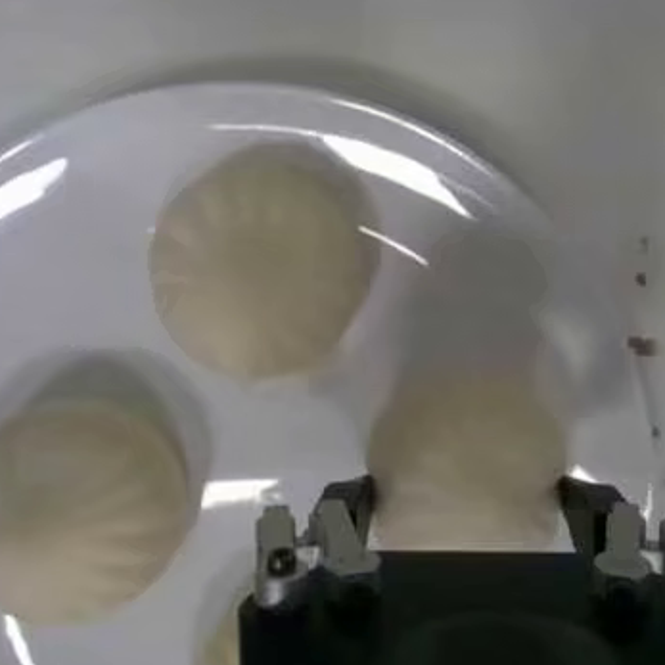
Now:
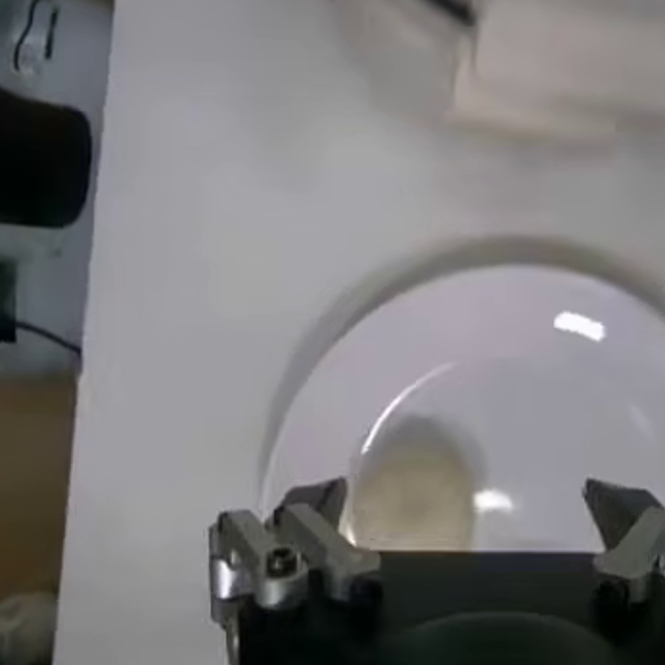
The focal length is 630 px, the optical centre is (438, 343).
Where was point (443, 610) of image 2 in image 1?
on the gripper
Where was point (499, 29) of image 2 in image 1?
out of view
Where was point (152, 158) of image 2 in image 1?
out of view
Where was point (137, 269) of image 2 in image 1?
out of view
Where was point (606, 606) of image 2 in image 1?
on the gripper
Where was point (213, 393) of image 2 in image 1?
out of view
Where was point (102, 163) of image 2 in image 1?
out of view
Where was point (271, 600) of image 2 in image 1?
on the gripper
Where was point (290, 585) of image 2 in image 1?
on the gripper
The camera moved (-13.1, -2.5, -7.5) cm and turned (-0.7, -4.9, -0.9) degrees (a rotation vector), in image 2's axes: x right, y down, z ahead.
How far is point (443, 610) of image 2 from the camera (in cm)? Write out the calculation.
In image 1: it moves with the camera, so can't triangulate
Depth ≈ 14.3 cm
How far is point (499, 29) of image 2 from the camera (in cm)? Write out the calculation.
In image 1: out of view, so can't triangulate
Depth ≈ 31.3 cm
